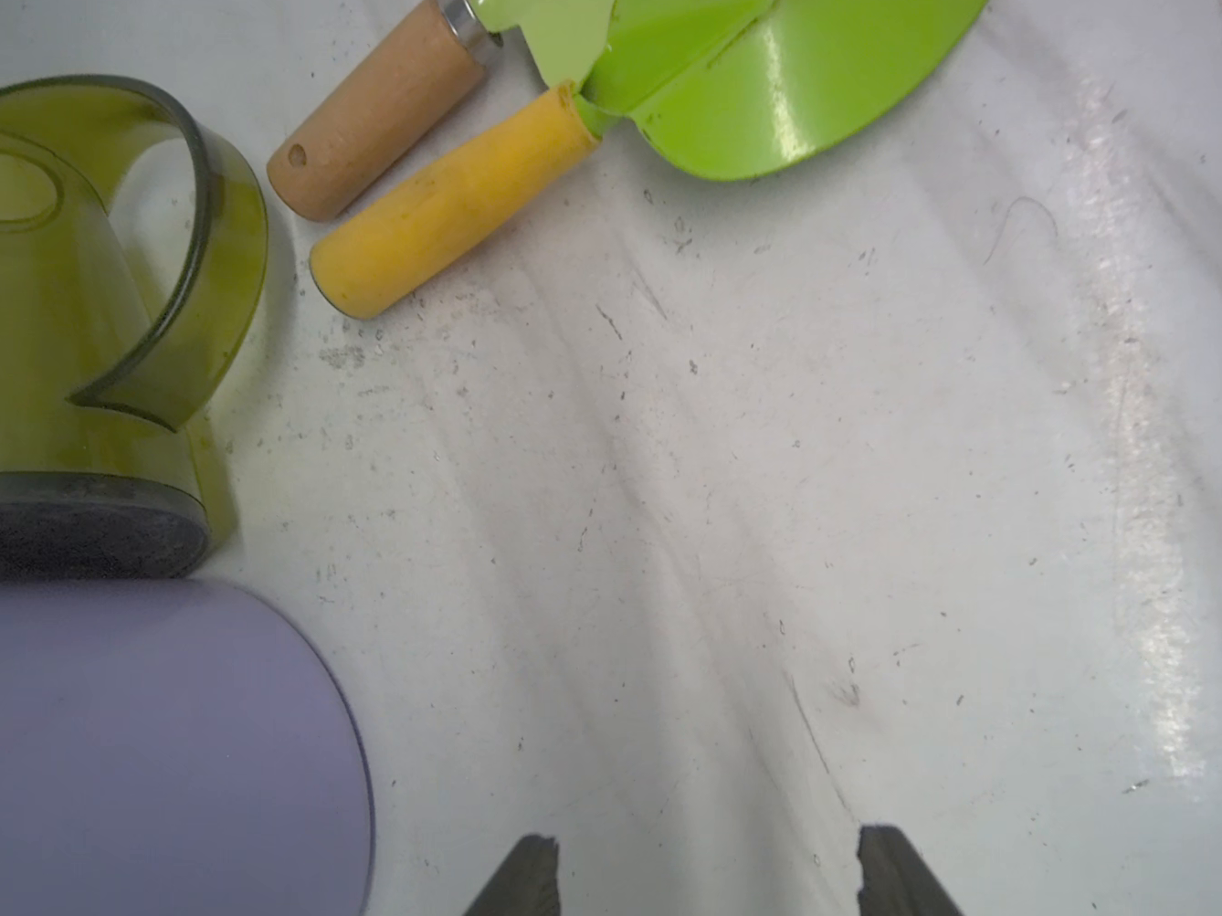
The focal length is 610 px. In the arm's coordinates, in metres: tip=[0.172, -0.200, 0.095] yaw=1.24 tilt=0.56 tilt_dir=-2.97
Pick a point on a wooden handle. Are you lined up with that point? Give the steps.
Wooden handle: pixel (396, 244)
Spot straight below the gripper: (767, 700)
Error right in the image ≈ -0.101 m
Error up in the image ≈ 0.123 m
Image right, in the arm's axes = (cos(yaw), sin(yaw)) = (cos(1.24), sin(1.24)) = (0.325, 0.946)
Image up, in the arm's axes = (-sin(yaw), cos(yaw)) = (-0.946, 0.325)
Move = error right × image right + error up × image up = -0.101 × (0.325, 0.946) + 0.123 × (-0.946, 0.325) = (-0.149, -0.056) m
Goal = tip + move = (0.172, -0.200) + (-0.149, -0.056) = (0.023, -0.256) m
Distance to move = √((-0.149)² + (-0.056)²) = 0.159 m
Lined up (within 0.02 m)? 0.159 ≥ 0.02, so no
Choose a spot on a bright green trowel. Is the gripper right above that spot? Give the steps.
Bright green trowel: pixel (756, 54)
Spot straight below the gripper: (767, 700)
Error right in the image ≈ 0.003 m
Error up in the image ≈ 0.155 m
Image right, in the arm's axes = (cos(yaw), sin(yaw)) = (cos(1.24), sin(1.24)) = (0.325, 0.946)
Image up, in the arm's axes = (-sin(yaw), cos(yaw)) = (-0.946, 0.325)
Move = error right × image right + error up × image up = 0.003 × (0.325, 0.946) + 0.155 × (-0.946, 0.325) = (-0.146, 0.053) m
Goal = tip + move = (0.172, -0.200) + (-0.146, 0.053) = (0.026, -0.147) m
Distance to move = √((-0.146)² + 0.053²) = 0.155 m
Lined up (within 0.02 m)? 0.155 ≥ 0.02, so no
